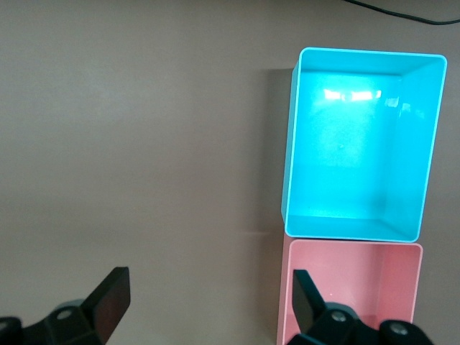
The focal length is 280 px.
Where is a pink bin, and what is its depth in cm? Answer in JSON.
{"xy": [371, 277], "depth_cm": 60.7}
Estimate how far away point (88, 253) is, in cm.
60.7
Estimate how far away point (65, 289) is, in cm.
62.0
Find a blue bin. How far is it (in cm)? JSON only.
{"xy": [364, 109], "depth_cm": 56.0}
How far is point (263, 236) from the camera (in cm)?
59.8
